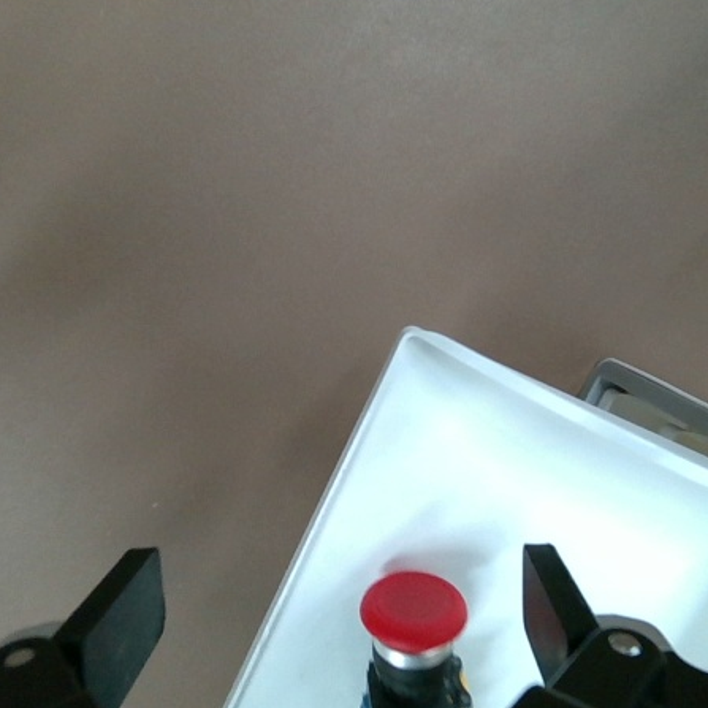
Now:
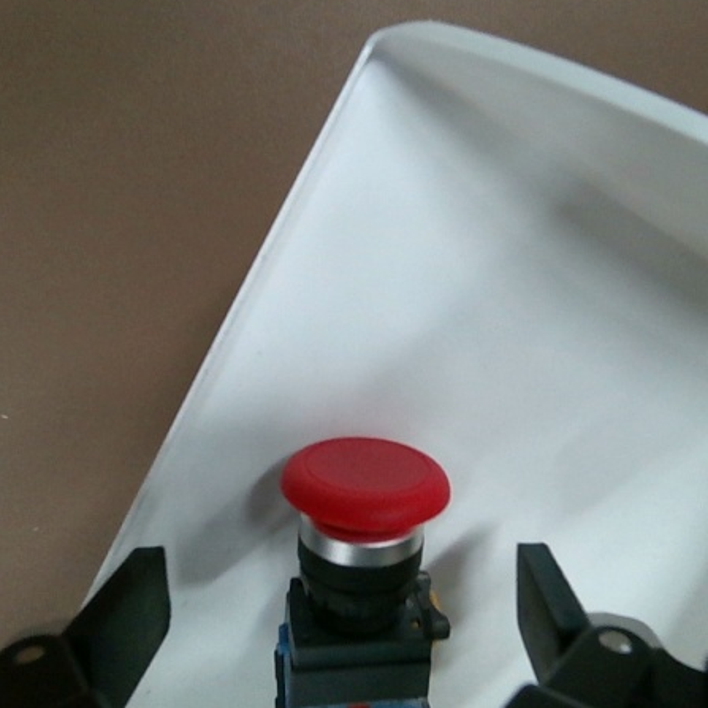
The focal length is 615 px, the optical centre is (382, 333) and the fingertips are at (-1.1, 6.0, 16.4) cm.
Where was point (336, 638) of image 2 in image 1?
[398, 707]
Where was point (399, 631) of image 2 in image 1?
[440, 702]
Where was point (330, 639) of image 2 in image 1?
out of view
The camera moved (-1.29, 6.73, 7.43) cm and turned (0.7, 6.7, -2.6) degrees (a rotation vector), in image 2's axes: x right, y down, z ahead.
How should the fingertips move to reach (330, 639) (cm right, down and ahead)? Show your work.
Match in image 1: out of view, so can't triangulate
Depth by eye ≈ 14.4 cm
Right of the camera = (x − centre x) × depth ÷ focal length = (330 − 382) × 14.4 ÷ 615 = -1.2 cm
Down from the camera = (y − centre y) × depth ÷ focal length = (639 − 333) × 14.4 ÷ 615 = 7.2 cm
From the fingertips = (right, down, depth) − fingertips = (-1.2, 7.2, 14.4) − (-1.1, 6.0, 16.4) = (-0.1, 1.2, -2.0) cm
Between the fingers? maybe
